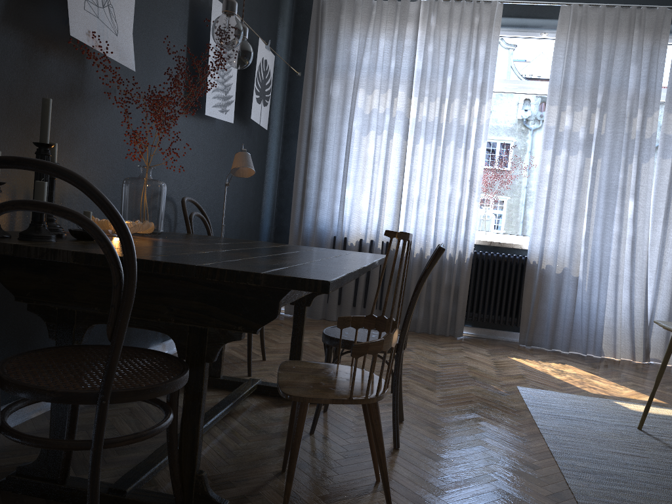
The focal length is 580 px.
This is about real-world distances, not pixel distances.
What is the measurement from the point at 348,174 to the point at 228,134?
1.36 m

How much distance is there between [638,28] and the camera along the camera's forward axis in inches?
180

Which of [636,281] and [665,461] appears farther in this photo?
[636,281]

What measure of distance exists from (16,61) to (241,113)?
2.27 m

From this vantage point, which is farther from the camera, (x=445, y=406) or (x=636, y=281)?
(x=636, y=281)

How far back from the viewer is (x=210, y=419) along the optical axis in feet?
7.31

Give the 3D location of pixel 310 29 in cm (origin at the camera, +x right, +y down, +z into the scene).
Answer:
(-22, -198, 499)

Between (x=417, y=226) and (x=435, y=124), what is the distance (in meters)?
0.86

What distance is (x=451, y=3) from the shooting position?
4761mm

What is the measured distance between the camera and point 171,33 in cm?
305

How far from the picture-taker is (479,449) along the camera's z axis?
2.37m

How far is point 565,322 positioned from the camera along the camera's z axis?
4724mm

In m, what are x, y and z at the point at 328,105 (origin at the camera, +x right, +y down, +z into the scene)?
(-0.07, -1.34, 5.02)

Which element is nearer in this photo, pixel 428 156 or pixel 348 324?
pixel 348 324

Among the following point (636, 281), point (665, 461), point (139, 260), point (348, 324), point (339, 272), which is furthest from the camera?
point (636, 281)

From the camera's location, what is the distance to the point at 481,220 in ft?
16.4

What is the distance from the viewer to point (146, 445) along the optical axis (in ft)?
6.79

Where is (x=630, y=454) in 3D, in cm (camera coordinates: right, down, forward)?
(125, 82, 247)

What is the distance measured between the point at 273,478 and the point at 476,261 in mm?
3502

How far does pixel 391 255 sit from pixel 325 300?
707mm

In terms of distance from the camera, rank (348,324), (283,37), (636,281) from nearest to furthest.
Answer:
(348,324) → (636,281) → (283,37)

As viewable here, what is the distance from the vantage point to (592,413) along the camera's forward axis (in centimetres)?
304

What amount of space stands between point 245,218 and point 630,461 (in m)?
3.11
